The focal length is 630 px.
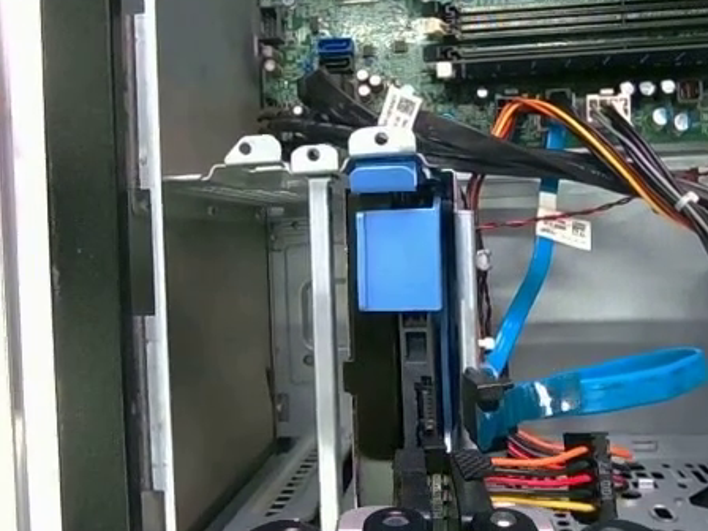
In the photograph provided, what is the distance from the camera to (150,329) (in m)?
0.163

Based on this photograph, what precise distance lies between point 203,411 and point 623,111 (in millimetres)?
207

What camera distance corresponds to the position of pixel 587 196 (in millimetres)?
256

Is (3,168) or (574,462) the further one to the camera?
(3,168)

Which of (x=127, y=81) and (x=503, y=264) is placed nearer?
(x=127, y=81)

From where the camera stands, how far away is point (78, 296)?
0.520ft

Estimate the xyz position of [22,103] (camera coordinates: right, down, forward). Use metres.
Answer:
(-0.184, -0.090, 0.356)

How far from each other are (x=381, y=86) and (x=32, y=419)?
10.43 inches

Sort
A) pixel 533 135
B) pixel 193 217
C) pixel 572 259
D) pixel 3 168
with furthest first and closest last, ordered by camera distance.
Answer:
pixel 3 168 > pixel 572 259 > pixel 533 135 > pixel 193 217

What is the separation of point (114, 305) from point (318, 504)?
11.3 cm

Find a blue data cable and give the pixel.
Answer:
[593,387]

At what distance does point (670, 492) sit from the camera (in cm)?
25.9

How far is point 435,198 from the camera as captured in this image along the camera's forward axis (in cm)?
16.8

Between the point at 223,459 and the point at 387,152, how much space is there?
0.479ft

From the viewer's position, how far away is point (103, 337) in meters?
0.158

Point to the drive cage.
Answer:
[310, 310]

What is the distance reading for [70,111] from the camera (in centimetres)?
15.6

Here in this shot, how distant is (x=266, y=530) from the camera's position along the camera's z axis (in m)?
0.114

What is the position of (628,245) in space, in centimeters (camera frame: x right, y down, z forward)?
(13.5, -1.0, 30.0)
